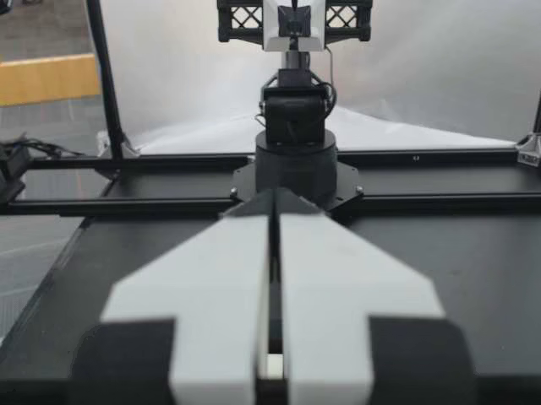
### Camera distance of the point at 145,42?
104.3 cm.

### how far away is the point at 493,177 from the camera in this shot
89.9 cm.

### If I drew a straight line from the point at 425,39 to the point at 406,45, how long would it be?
4.1 cm.

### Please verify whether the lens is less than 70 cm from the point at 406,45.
No.

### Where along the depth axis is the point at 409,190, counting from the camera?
86.3 cm.

